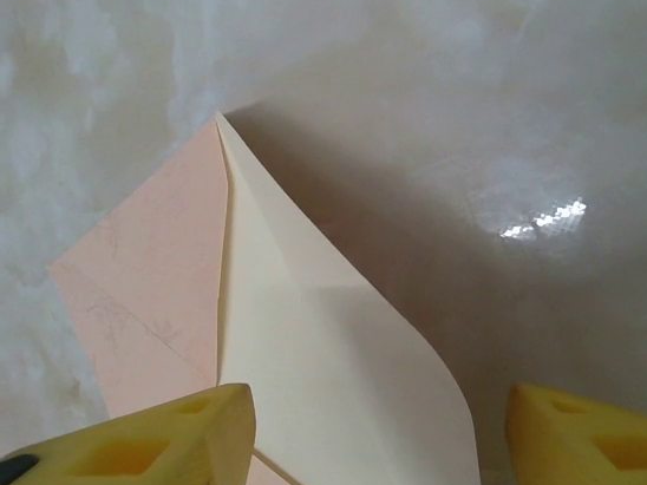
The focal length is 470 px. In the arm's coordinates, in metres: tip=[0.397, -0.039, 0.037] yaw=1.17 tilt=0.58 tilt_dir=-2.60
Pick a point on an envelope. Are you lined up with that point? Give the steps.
Envelope: pixel (141, 286)
Going straight down, the gripper lands at: (430, 360)
Gap right in the image ≈ -0.108 m
Gap up in the image ≈ 0.008 m
Image right, in the arm's axes = (cos(yaw), sin(yaw)) = (cos(1.17), sin(1.17)) = (0.390, 0.921)
Image up, in the arm's axes = (-sin(yaw), cos(yaw)) = (-0.921, 0.390)
Move = gap right × image right + gap up × image up = -0.108 × (0.390, 0.921) + 0.008 × (-0.921, 0.390) = (-0.049, -0.096) m
Goal = tip + move = (0.397, -0.039) + (-0.049, -0.096) = (0.348, -0.135) m
Distance to move = √((-0.049)² + (-0.096)²) = 0.108 m
Lined up (within 0.02 m)? 0.108 ≥ 0.02, so no
